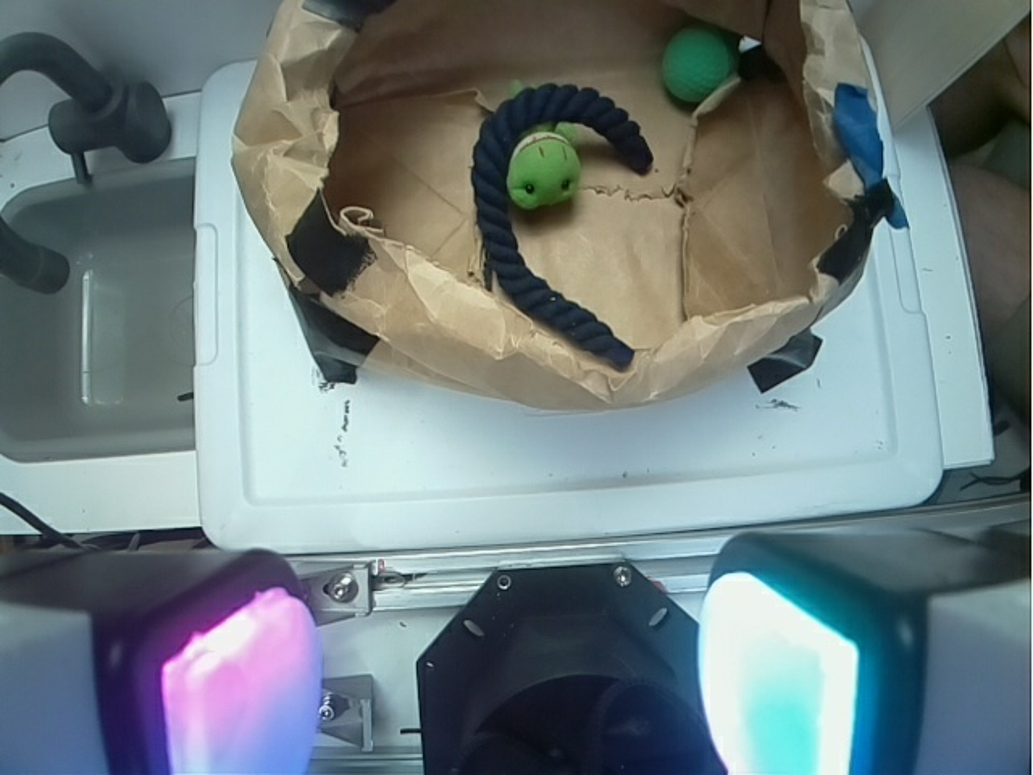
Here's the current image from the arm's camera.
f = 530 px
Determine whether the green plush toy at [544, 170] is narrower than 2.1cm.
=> No.
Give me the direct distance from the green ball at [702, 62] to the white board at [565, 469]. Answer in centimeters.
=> 22.6
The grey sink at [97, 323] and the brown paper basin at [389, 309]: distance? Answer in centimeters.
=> 32.5
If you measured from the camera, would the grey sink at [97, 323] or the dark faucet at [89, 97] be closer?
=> dark faucet
